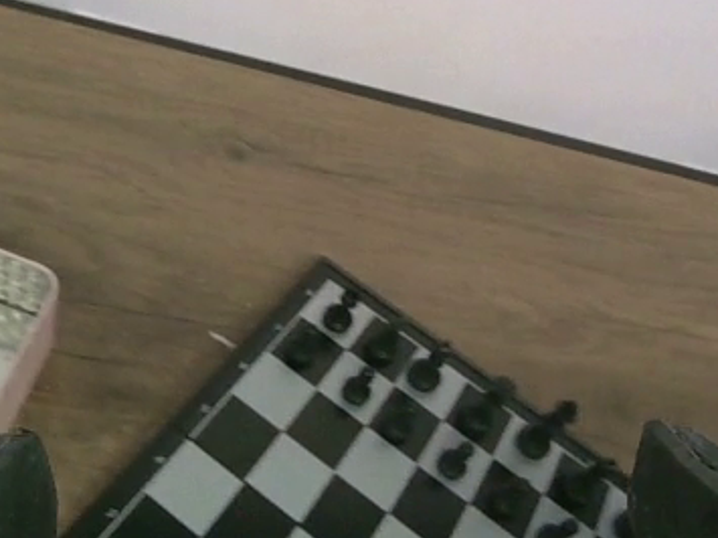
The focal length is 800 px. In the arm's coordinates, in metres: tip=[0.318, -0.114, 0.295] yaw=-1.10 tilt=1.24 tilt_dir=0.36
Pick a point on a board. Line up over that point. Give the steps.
Board: at (288, 526)
Where the gripper would land: below the picture
Error right in the picture ~ 0.061 m
Error up in the picture ~ 0.104 m
Picture right, in the arm's axes = (cos(yaw), sin(yaw)) = (cos(-1.10), sin(-1.10)) = (0.454, -0.891)
Picture up, in the arm's axes = (-sin(yaw), cos(yaw)) = (0.891, 0.454)
Move = error right * picture right + error up * picture up = 0.061 * (0.454, -0.891) + 0.104 * (0.891, 0.454) = (0.120, -0.007) m
Goal = tip + move = (0.318, -0.114) + (0.120, -0.007) = (0.438, -0.121) m
Distance to move = sqrt(0.120**2 + (-0.007)**2) = 0.120 m
Lined up before the move (within 0.02 m)? 0.120 >= 0.02, so no
